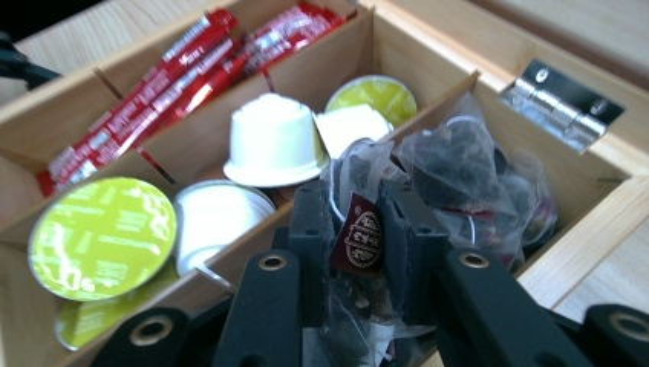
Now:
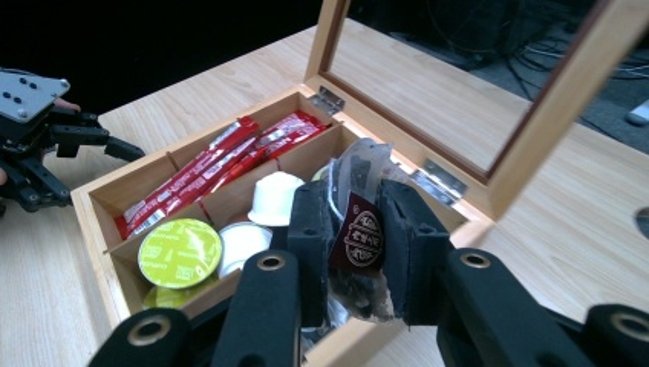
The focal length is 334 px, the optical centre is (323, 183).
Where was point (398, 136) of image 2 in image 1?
[477, 24]
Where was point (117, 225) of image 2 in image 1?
[39, 185]
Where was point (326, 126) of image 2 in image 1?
[347, 17]
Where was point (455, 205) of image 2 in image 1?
[595, 147]
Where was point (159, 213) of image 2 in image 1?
[88, 167]
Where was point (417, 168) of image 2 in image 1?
[512, 81]
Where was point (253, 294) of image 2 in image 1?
on the gripper
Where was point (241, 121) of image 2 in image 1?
[211, 16]
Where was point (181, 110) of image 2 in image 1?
[147, 21]
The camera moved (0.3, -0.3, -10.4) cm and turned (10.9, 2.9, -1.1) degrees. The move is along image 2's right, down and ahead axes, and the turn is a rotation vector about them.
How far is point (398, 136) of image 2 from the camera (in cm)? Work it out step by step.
In image 1: (477, 24)
Lens distortion: small
Corrected for the turn = (477, 24) rotated by (-10.9, -2.9, 1.1) degrees = (450, 101)
Parallax in x = 450 − 398 = 52 px
Pixels from centre = 450 − 323 = 127 px
Depth = (focal length × move right − pixels from centre × move ahead) / parallax = (334 × 0.3 − 127 × (-10.4)) / 52 = (100.2 − (-1320.8)) / 52 = 1421 / 52 = 27.3 cm
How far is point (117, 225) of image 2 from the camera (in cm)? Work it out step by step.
In image 1: (39, 185)
Lens distortion: small
Corrected for the turn = (39, 185) rotated by (-10.9, -2.9, 1.1) degrees = (2, 245)
Parallax in x = 2 − 117 = -115 px
Pixels from centre = 2 − 323 = -321 px
Depth = (focal length × move right − pixels from centre × move ahead) / parallax = (334 × 0.3 − (-321) × (-10.4)) / (-115) = (100.2 − 3338.4) / (-115) = -3238.2 / (-115) = 28.2 cm
